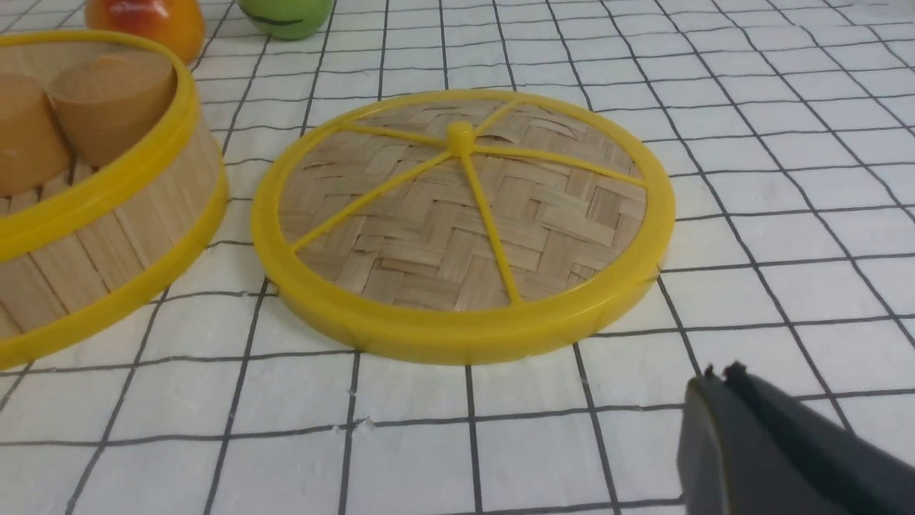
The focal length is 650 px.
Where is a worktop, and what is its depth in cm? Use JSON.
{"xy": [786, 142], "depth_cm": 40.3}
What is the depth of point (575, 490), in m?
0.24
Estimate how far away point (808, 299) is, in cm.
30.4
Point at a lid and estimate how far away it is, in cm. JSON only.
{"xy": [463, 214], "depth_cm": 30.7}
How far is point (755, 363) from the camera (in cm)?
27.8
